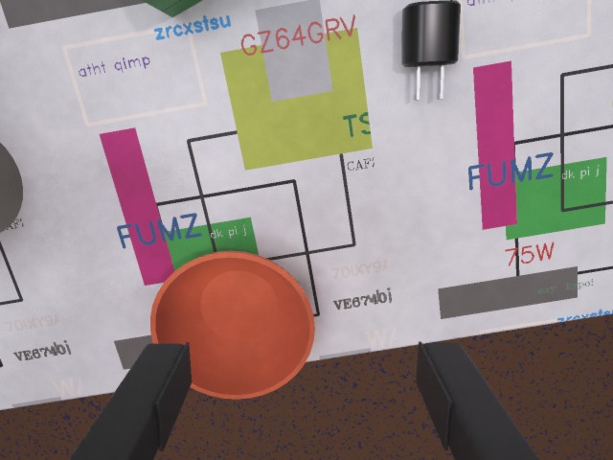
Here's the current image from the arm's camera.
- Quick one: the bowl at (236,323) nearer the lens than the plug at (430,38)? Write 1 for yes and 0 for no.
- 0
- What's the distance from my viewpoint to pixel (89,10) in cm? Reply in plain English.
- Pixel (89,10) sits 24.5 centimeters from the camera.
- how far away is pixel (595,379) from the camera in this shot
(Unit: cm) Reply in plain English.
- The depth of pixel (595,379) is 110.3 centimeters.
